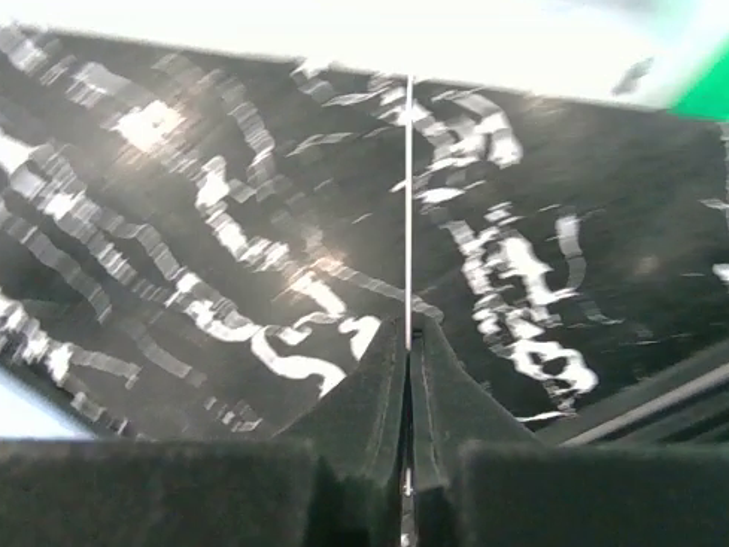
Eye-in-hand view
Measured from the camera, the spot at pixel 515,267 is 28 centimeters away.
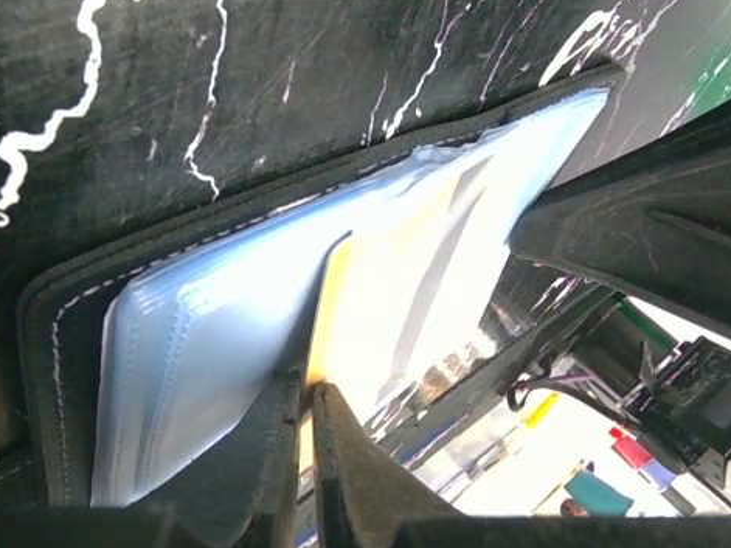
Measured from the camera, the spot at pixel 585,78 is 17 centimeters away.
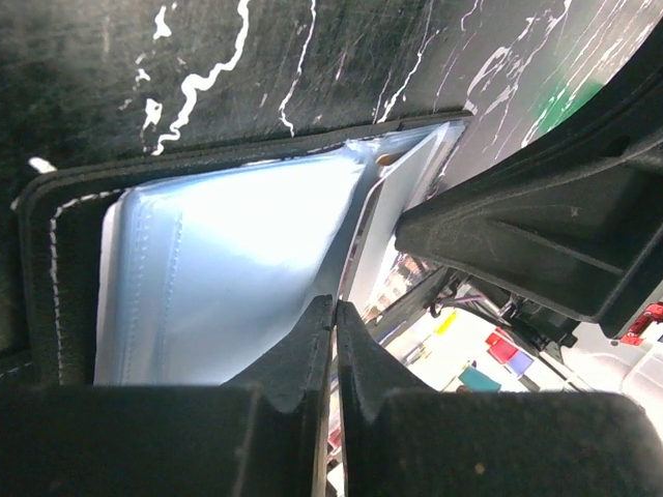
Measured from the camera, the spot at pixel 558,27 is 18 centimeters away.
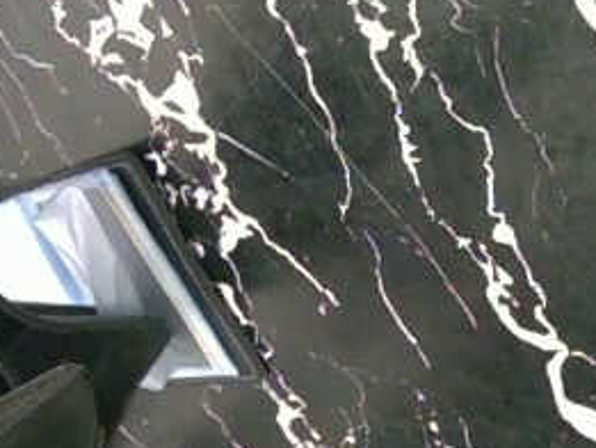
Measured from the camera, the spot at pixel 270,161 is 33 centimeters away.
